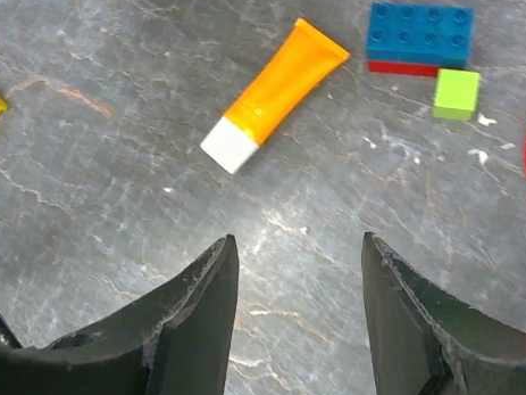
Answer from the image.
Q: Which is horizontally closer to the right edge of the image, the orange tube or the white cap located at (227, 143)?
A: the orange tube
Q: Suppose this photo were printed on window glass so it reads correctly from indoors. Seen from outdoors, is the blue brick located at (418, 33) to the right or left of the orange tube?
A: left
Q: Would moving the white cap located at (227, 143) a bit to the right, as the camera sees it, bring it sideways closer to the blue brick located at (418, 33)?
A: yes
